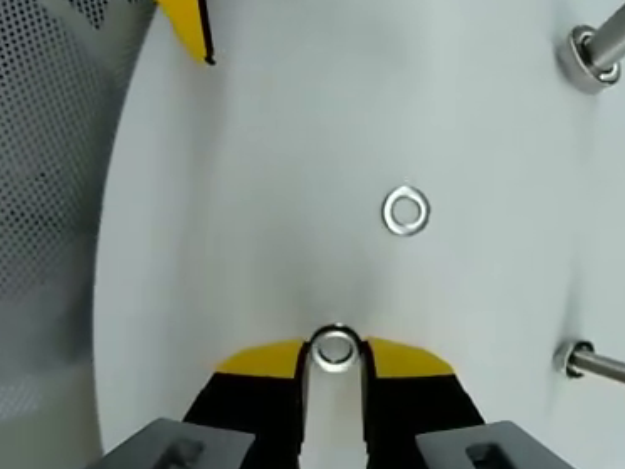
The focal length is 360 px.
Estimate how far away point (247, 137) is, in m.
0.144
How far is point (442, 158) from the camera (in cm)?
14.0
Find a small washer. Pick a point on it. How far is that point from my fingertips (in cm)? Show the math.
Where the fingertips would meet: at (331, 348), depth ≈ 12.5 cm
Small washer: at (405, 194), depth ≈ 13.8 cm
Forward = object depth − fingertip depth = 13.8 − 12.5 = 1.3 cm
Right of the fingertips ≈ 2.9 cm
Down from the fingertips ≈ -5.8 cm
Straight-line distance = √(forward² + right² + down²) = √(1.3² + 2.9² + (-5.8)²) = 6.6 cm
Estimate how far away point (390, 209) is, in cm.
13.7
